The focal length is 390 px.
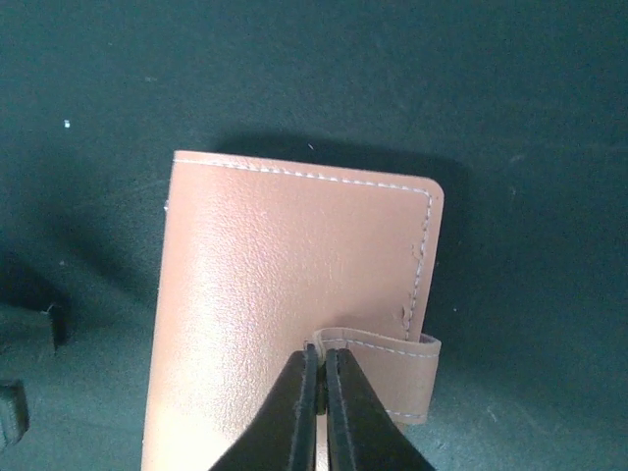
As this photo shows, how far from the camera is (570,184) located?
104 millimetres

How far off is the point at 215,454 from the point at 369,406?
0.067m

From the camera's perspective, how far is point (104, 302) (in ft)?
0.448

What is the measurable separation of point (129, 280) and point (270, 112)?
76 millimetres

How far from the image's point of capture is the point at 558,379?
0.108 meters

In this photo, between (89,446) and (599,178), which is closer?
(599,178)

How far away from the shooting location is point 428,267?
9.5 cm

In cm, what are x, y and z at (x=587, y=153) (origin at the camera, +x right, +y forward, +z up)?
(7.5, 10.3, 2.3)

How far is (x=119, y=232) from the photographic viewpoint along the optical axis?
0.437 ft

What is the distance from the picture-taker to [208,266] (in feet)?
0.348

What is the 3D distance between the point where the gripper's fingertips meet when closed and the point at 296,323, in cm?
1.4

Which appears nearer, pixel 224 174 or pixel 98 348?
pixel 224 174

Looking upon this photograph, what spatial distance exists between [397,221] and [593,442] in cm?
8.5

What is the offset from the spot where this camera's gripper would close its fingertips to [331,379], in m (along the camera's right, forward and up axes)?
(0.002, -0.017, 0.004)

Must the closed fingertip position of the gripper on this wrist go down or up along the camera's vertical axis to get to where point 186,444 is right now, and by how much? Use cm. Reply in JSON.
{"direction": "down", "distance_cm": 2.6}

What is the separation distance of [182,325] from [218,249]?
0.081ft

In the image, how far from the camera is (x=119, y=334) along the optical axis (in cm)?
13.6

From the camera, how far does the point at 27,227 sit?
141 mm

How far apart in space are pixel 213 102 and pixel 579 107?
106mm

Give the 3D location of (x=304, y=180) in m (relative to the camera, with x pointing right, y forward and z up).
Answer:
(-0.001, 0.100, 0.015)

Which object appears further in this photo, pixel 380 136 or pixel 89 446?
pixel 89 446

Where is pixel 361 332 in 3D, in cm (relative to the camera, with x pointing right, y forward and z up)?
(1.3, 9.7, -2.4)

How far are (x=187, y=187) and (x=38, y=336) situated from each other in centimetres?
8.1

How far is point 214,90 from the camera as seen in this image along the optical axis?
123mm

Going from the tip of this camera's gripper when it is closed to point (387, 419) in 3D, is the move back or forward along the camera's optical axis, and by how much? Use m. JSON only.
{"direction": "back", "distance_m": 0.035}
